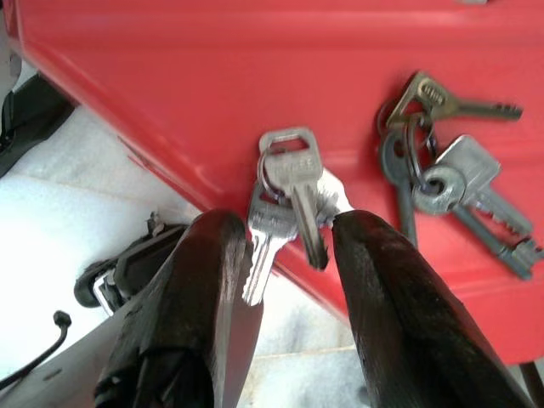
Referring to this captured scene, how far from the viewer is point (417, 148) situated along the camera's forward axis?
110mm

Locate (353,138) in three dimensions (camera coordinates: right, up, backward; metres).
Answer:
(0.030, 0.021, -0.118)

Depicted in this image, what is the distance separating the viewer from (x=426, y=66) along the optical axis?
11.8cm

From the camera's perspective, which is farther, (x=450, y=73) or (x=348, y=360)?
(x=348, y=360)

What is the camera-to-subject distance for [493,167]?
0.109 m

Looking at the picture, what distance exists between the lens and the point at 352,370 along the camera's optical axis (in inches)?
24.75

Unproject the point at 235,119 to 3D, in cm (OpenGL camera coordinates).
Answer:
(-1.1, 2.7, -11.6)

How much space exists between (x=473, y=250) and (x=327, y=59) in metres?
0.093

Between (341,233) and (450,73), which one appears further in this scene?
(450,73)

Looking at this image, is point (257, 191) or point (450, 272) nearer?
point (257, 191)

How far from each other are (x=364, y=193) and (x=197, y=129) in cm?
6.4

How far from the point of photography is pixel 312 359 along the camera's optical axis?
24.20 inches

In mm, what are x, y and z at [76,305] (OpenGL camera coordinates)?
(-314, -178, -557)

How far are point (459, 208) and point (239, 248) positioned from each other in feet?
0.273

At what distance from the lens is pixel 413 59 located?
11.7 cm

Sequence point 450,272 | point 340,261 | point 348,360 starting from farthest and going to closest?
1. point 348,360
2. point 450,272
3. point 340,261

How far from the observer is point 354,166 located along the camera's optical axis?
118mm

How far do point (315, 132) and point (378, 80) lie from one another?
0.093 feet

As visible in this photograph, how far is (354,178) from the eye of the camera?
11.9 centimetres

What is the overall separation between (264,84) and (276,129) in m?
0.016

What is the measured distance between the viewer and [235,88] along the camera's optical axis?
112mm

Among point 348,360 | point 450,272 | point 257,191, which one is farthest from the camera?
point 348,360

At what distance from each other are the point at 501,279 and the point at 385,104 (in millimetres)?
87
